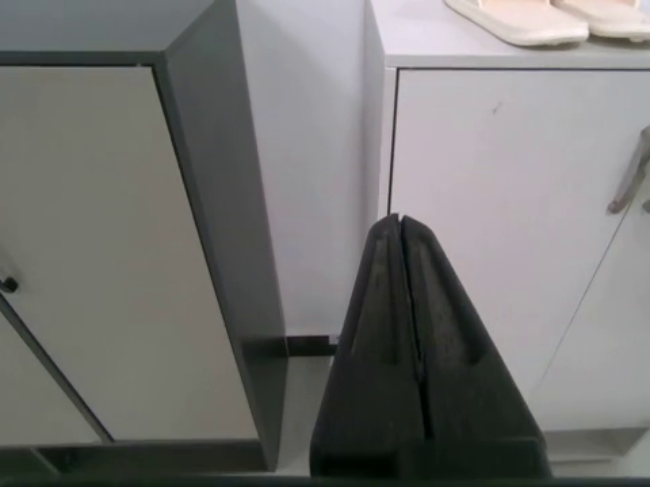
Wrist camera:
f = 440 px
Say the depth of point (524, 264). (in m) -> 0.370 m or so.
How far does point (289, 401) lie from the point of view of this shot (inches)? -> Maybe 30.3 in.
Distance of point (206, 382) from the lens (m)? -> 0.506 m or so.
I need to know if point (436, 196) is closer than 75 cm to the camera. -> Yes.
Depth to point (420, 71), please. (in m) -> The depth is 0.265 m.
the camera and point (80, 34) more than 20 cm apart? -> Yes.
